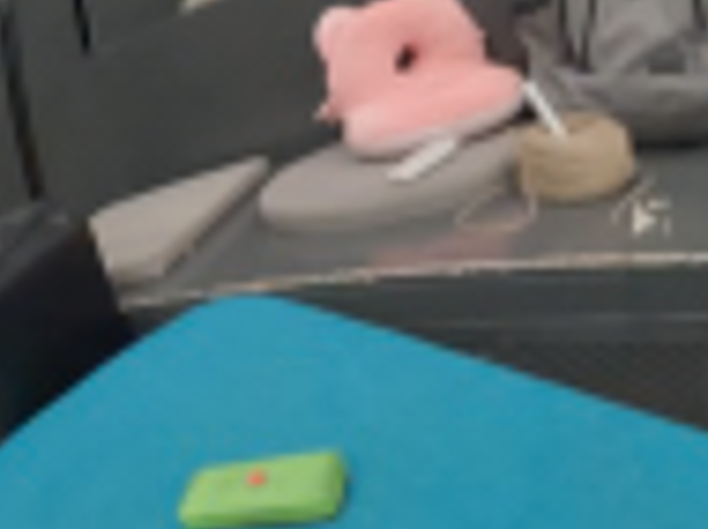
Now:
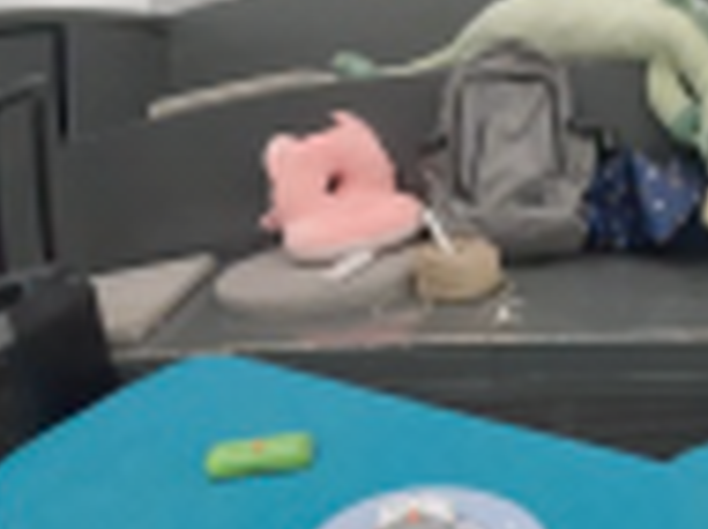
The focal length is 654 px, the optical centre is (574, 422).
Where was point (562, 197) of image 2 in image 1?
[707, 64]
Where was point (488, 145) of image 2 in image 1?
[603, 0]
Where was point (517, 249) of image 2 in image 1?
[651, 130]
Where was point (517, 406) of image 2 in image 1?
[664, 352]
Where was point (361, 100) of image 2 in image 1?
out of view
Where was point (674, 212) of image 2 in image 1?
out of view
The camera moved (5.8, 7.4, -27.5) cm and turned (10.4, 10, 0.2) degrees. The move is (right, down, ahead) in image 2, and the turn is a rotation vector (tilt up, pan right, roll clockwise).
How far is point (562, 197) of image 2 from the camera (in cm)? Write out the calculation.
Match in image 1: (707, 64)
Lens distortion: too large to triangulate
Estimated depth ~ 121.0 cm
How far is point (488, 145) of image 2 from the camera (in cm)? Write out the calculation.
Match in image 1: (603, 0)
Lens distortion: too large to triangulate
Estimated depth ~ 116.8 cm
